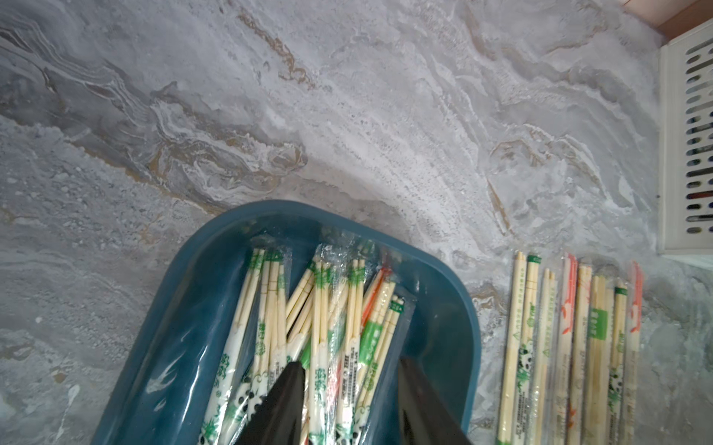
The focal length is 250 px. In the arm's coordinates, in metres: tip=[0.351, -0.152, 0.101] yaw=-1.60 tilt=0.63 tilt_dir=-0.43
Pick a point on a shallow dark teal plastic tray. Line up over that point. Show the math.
Shallow dark teal plastic tray: pixel (157, 404)
Where the gripper would land: (319, 319)
Offset right in the picture ~ -0.091 m
Offset up in the picture ~ -0.037 m
Picture right, in the arm's axes = (cos(yaw), sin(yaw)) = (cos(-1.60), sin(-1.60)) = (-0.029, -1.000)
Picture up, in the arm's axes = (-sin(yaw), cos(yaw)) = (1.000, -0.029)
Move = offset right * picture right + offset up * picture up = -0.091 * (-0.029, -1.000) + (-0.037) * (1.000, -0.029) = (-0.034, 0.092) m
Target = tip + move = (0.351, -0.152) + (-0.034, 0.092) = (0.317, -0.060) m
Length of the move = sqrt((-0.034)**2 + 0.092**2) = 0.098 m
Lined up to begin with (within 0.02 m)? 0.098 >= 0.02, so no
